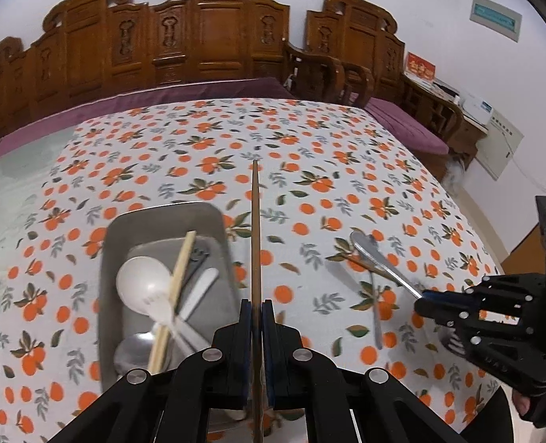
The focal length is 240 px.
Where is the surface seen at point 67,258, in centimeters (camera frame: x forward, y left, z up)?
(22.4, 25.7, -3.9)

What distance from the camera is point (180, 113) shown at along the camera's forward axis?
1.658ft

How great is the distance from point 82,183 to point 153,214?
8.59 inches

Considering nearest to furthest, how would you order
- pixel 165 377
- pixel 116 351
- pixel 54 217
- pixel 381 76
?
pixel 165 377 → pixel 116 351 → pixel 54 217 → pixel 381 76

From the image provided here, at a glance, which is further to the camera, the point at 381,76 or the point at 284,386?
the point at 381,76

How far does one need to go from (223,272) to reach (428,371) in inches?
10.50

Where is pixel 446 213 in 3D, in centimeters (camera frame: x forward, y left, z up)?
(40.9, -35.6, 2.7)

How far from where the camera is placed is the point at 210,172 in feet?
1.186

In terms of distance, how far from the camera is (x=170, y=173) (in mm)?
350

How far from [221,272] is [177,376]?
0.622 ft

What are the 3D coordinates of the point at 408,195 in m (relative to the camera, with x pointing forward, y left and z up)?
(0.415, -0.260, 0.055)

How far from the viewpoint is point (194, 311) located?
0.703 ft

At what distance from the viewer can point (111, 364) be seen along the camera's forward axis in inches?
5.42

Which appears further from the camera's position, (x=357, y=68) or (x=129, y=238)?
(x=357, y=68)

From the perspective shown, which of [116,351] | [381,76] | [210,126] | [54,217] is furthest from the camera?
[381,76]

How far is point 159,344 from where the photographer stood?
0.167 meters

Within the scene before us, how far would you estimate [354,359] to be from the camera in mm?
206

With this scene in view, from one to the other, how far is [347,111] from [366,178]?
0.350 meters

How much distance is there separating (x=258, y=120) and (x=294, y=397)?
20.91 inches

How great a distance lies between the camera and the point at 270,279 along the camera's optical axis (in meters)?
0.255

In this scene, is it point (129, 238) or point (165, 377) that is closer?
point (165, 377)

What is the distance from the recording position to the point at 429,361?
0.208m

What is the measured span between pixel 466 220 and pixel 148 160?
25.39 inches
